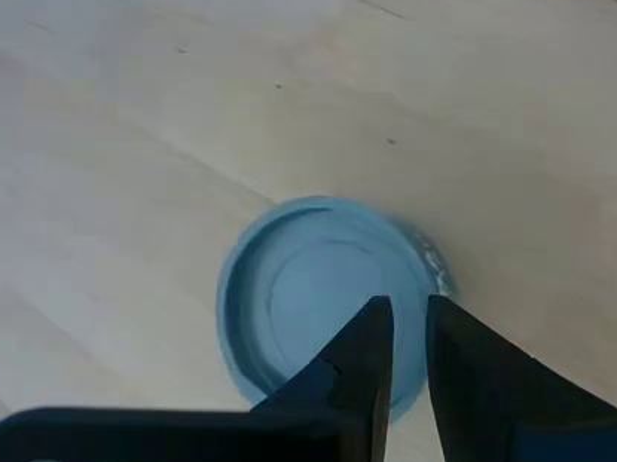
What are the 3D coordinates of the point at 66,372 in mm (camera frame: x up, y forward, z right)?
(-61, 218, -103)

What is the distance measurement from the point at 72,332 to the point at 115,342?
0.97 inches

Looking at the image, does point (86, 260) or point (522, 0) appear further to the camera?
point (86, 260)

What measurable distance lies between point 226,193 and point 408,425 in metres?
0.10

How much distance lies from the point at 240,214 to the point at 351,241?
55mm

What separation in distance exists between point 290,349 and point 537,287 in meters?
0.08

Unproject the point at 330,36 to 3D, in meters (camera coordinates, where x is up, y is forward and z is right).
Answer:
(0.068, 0.168, 0.008)

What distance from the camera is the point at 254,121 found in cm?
18.0

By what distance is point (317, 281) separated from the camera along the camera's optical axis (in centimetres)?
14.9

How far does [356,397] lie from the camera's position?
0.200ft

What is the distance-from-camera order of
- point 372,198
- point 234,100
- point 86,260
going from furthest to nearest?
point 86,260 → point 234,100 → point 372,198

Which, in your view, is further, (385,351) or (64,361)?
(64,361)

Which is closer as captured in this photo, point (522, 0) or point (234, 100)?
point (522, 0)

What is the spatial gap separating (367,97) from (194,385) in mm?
124

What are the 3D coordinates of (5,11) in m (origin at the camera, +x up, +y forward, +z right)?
(0.106, 0.247, -0.145)

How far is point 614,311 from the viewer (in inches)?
4.91

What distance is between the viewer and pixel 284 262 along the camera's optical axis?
0.499 feet

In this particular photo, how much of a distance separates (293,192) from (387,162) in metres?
0.04

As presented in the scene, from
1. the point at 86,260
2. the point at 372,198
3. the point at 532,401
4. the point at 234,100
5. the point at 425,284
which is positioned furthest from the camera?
the point at 86,260

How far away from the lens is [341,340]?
0.08 metres

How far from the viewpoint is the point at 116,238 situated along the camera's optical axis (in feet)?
0.68

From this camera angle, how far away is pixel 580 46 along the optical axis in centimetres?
13.1

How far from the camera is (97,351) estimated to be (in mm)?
210
